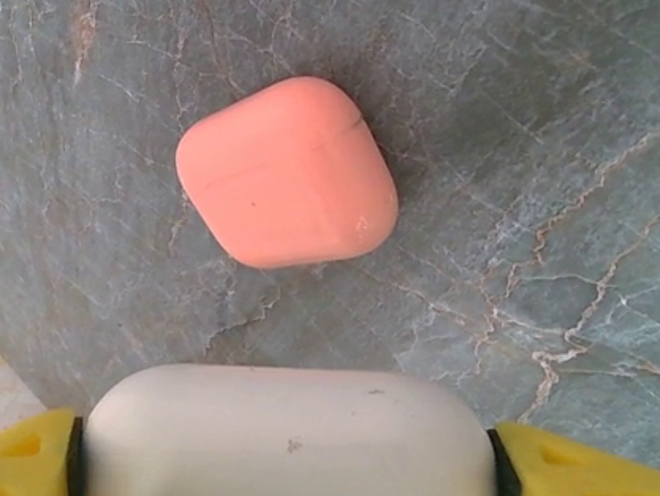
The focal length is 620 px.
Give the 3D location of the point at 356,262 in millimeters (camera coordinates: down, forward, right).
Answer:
(4, 174, 7)

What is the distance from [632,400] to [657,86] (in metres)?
0.076

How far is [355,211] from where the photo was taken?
0.447 feet

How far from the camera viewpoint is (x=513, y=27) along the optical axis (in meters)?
0.112

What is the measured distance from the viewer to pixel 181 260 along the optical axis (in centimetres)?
22.9

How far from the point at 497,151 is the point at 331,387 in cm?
6.9

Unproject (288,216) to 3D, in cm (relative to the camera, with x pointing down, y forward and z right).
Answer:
(-0.8, 14.5, -1.0)

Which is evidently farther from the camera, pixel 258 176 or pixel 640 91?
pixel 258 176

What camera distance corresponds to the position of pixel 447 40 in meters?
0.121

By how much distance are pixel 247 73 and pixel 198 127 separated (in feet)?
0.061

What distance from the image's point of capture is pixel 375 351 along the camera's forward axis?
0.632 ft

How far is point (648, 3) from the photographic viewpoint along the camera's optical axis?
0.324ft

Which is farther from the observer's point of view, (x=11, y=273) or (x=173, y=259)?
(x=11, y=273)

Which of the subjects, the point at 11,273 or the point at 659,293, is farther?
the point at 11,273

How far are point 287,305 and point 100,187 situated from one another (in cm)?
8.9

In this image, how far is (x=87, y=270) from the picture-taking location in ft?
0.933

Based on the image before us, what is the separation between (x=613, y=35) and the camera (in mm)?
104

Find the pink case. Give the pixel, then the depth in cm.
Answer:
[287,171], 13.7 cm
